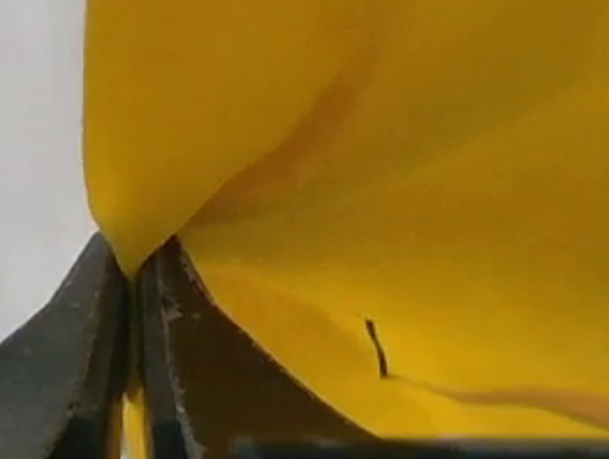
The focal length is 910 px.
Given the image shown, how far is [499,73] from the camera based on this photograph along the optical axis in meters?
0.214

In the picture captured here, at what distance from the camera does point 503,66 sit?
0.213 meters

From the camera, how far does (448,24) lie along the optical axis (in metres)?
0.208

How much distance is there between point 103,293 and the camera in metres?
0.107

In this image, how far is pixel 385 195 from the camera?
22.8cm

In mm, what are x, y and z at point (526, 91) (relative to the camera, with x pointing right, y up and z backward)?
(50, 32, -216)

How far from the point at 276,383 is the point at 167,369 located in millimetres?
10

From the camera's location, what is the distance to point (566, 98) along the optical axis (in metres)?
0.215

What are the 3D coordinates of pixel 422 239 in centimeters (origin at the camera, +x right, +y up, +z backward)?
(2.8, -0.2, -23.2)

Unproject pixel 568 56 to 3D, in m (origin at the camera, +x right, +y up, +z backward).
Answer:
(0.058, 0.039, -0.210)

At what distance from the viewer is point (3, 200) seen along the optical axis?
0.373 m

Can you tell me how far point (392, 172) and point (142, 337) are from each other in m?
0.137

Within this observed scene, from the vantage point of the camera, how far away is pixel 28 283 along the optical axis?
1.315 ft

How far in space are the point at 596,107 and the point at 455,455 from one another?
19.2 cm

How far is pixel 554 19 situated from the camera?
0.676 ft
